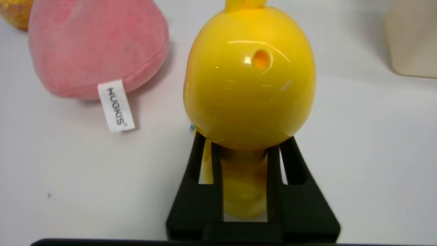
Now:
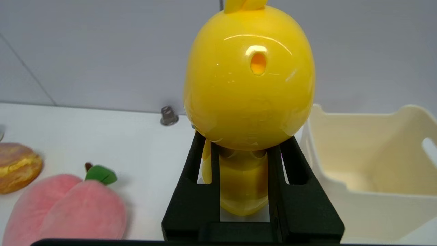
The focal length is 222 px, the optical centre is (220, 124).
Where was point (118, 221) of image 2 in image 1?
[160, 37]
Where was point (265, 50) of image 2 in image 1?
moved
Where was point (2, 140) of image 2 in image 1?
out of view
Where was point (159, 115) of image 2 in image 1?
out of view
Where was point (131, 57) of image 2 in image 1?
out of view
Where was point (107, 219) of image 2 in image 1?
[147, 27]
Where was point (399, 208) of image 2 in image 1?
out of view
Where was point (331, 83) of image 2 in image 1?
out of view
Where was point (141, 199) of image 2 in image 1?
[181, 42]
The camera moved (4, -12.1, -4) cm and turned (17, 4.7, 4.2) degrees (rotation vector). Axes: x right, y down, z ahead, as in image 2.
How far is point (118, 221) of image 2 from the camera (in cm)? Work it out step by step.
Same point in image 1: (160, 37)
Lens distortion: small
Without the rotation = (160, 37) rotated by (-17, -4.7, -4.2) degrees = (141, 111)
Parallax in y = 111 - 221 = -110 px
Pixels from centre = 111 - 124 = -13 px
Depth = (focal length * move down - pixels from centre * move ahead) / parallax = (222 * (-12.1) - (-13) * (-4)) / (-110) = (-2686.2 - 52) / (-110) = -2738.2 / (-110) = 24.9 cm
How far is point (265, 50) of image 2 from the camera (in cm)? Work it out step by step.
Same point in image 1: it moved, so can't triangulate
Estimated depth ≈ 7.1 cm
